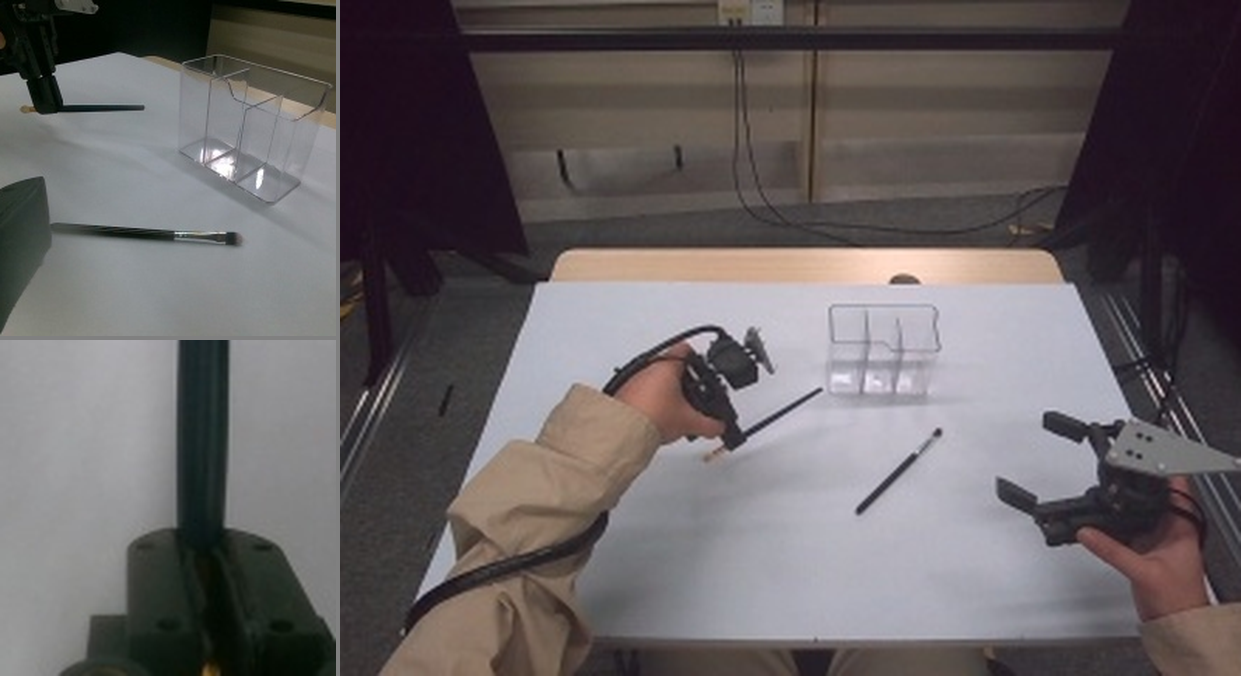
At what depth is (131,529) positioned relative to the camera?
0.470 feet

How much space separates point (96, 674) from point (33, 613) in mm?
75

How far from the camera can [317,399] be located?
0.489 ft

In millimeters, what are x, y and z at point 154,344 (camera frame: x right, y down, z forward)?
(-3, -36, 143)

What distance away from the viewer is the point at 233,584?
3.36 inches

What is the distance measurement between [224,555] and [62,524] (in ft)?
0.196

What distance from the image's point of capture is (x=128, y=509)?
143 millimetres

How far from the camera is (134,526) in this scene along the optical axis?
143 mm

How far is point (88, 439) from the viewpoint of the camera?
141 millimetres

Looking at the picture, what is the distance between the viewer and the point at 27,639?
140 millimetres

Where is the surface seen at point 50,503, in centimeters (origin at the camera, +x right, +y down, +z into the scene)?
(-2.6, -0.1, 14.0)

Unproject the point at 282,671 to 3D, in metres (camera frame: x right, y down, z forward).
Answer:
(0.013, 0.019, 0.074)

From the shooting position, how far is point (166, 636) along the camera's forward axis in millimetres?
74

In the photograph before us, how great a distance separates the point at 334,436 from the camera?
0.150 meters
